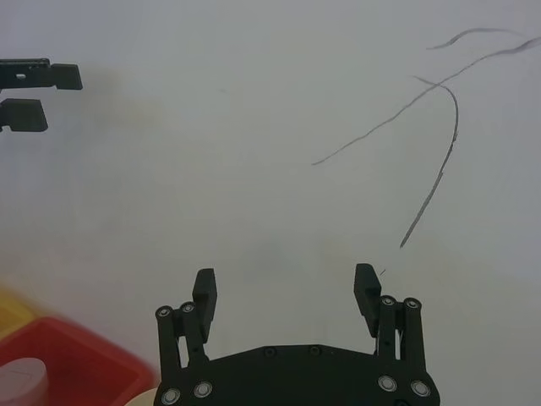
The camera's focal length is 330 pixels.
**Question:** Say which is nearer to the lens: the surface at (x=444, y=373) or the surface at (x=155, y=82).
**Answer:** surface at (x=444, y=373)

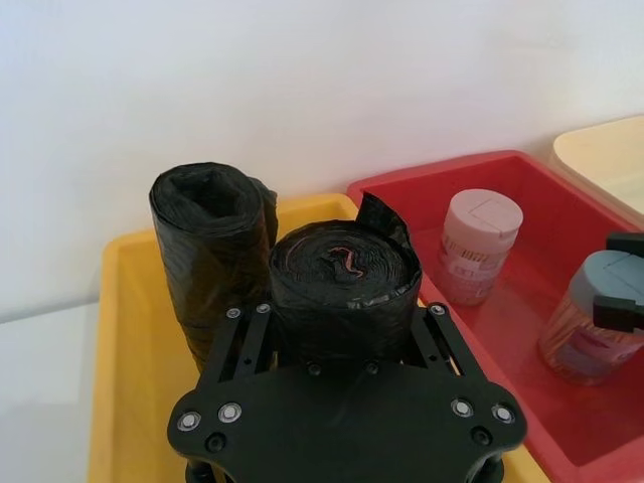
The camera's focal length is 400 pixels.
**Question:** Say which is nearer to the lens: the surface at (x=40, y=145) or the surface at (x=615, y=143).
**Answer:** surface at (x=40, y=145)

